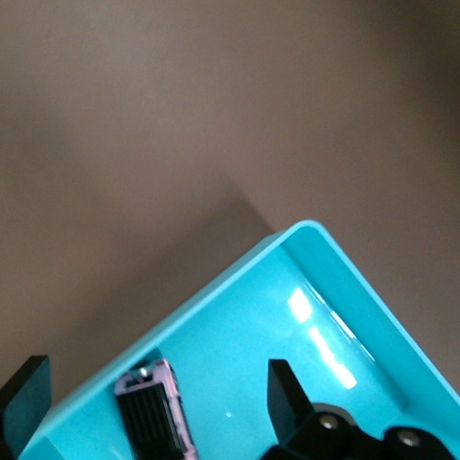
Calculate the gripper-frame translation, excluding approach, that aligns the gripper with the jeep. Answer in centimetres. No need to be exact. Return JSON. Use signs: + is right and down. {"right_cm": -1, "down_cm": 11}
